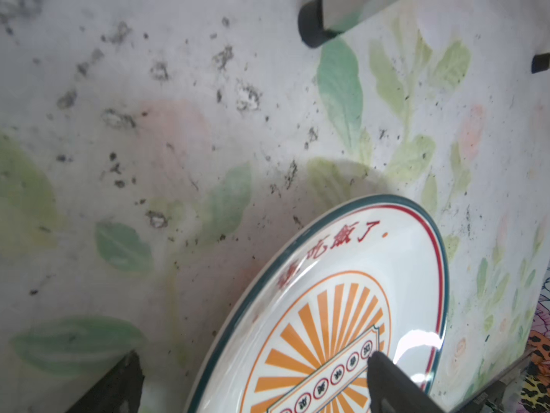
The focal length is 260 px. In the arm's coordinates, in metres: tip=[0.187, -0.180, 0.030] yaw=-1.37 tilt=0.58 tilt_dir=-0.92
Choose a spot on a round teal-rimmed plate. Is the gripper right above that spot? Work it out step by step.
Round teal-rimmed plate: pixel (348, 296)
Spot straight below the gripper: (244, 350)
Gap right in the picture ≈ 0.073 m
Gap up in the picture ≈ -0.003 m
Picture right, in the arm's axes = (cos(yaw), sin(yaw)) = (cos(-1.37), sin(-1.37)) = (0.199, -0.980)
Picture up, in the arm's axes = (-sin(yaw), cos(yaw)) = (0.980, 0.199)
Move = gap right × picture right + gap up × picture up = 0.073 × (0.199, -0.980) + (-0.003) × (0.980, 0.199) = (0.012, -0.072) m
Target = tip + move = (0.187, -0.180) + (0.012, -0.072) = (0.199, -0.252) m
Length of the move = √(0.012² + (-0.072)²) = 0.073 m
Lined up (within 0.02 m)? 0.073 ≥ 0.02, so no
